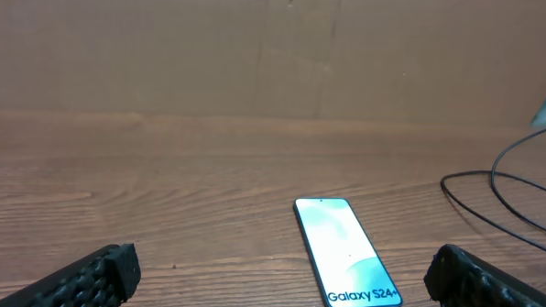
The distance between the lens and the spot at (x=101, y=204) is 0.341 metres.
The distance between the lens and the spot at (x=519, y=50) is 0.718 metres.
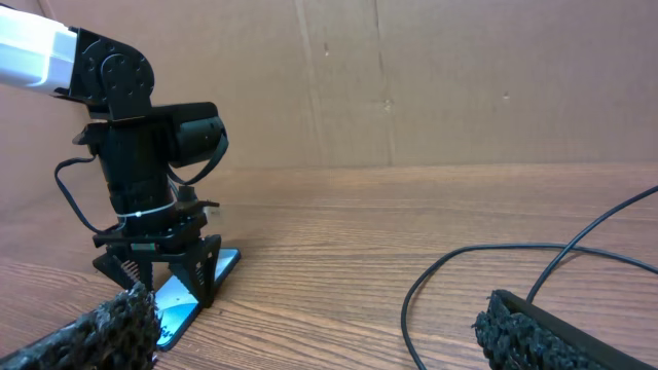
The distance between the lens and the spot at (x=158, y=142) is 0.331 metres.
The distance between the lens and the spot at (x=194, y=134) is 0.347 metres.
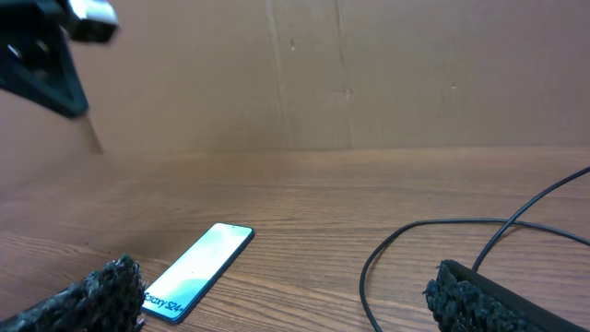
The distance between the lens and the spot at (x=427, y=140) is 0.578 metres.
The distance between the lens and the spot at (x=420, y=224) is 0.384 metres.
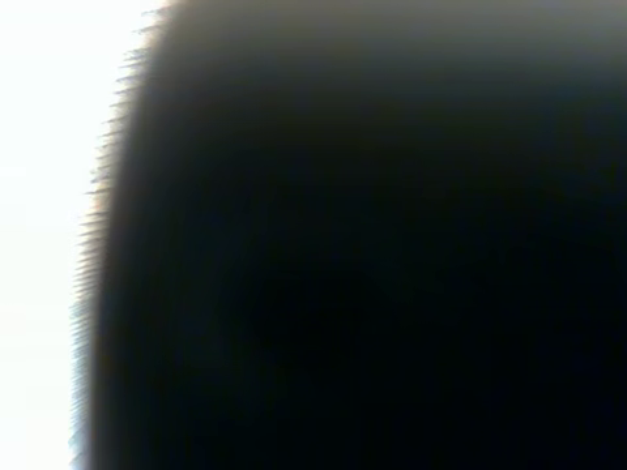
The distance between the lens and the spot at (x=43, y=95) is 0.207 metres.
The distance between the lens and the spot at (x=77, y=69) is 0.217 metres.
